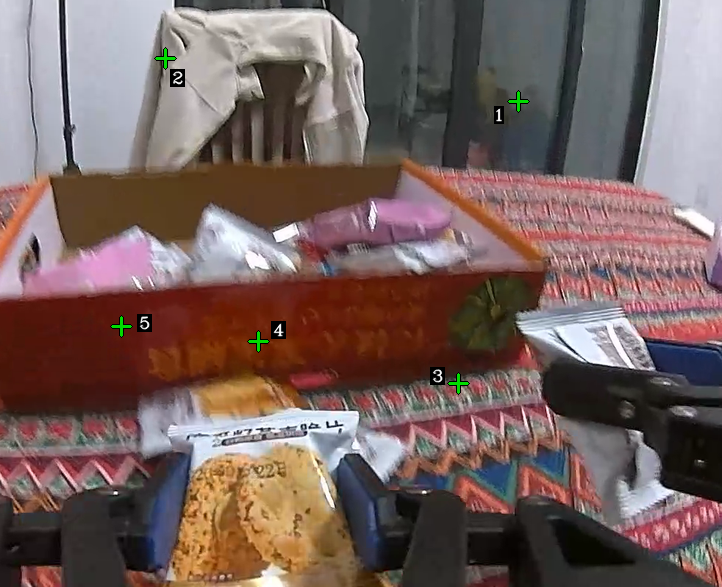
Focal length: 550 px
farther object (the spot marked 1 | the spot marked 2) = spot marked 1
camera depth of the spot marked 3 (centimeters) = 32
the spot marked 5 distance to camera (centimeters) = 24
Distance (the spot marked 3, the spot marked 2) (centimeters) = 113
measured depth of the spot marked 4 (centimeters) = 27
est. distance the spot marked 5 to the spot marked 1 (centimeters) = 241
